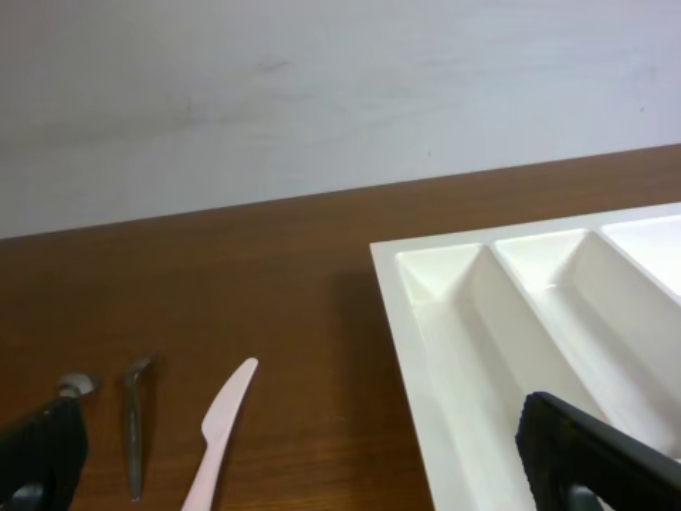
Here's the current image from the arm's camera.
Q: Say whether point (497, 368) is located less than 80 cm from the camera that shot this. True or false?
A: True
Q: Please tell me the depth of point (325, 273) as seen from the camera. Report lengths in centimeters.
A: About 45.0 cm.
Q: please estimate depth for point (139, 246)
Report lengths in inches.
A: Somewhere near 21.6 in.
